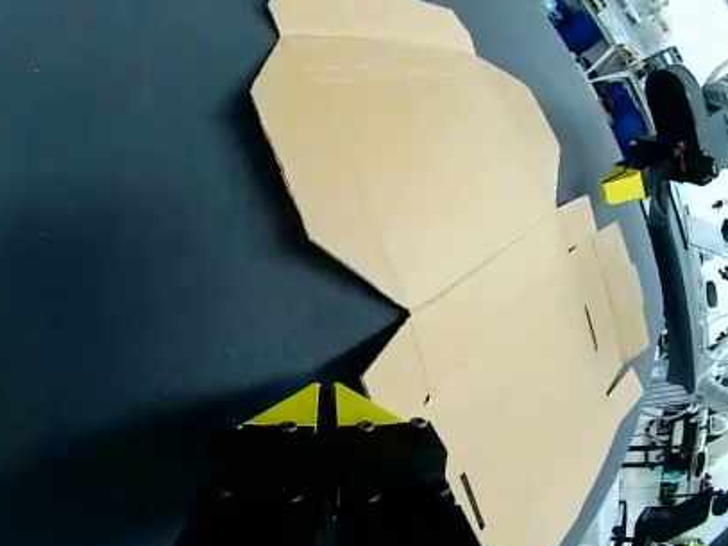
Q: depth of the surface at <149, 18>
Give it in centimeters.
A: 11.2 centimeters.
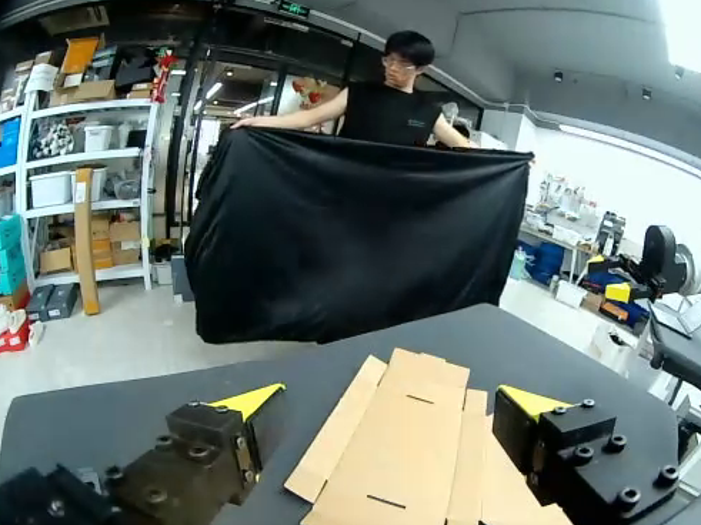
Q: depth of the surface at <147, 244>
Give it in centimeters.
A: 194.0 centimeters.
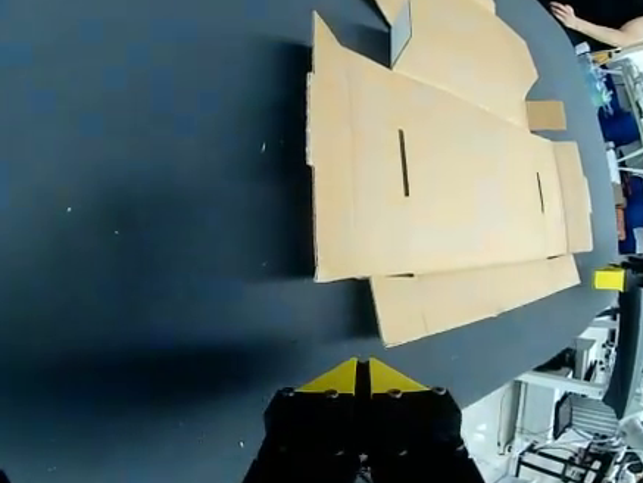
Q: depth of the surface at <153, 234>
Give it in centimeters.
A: 12.3 centimeters.
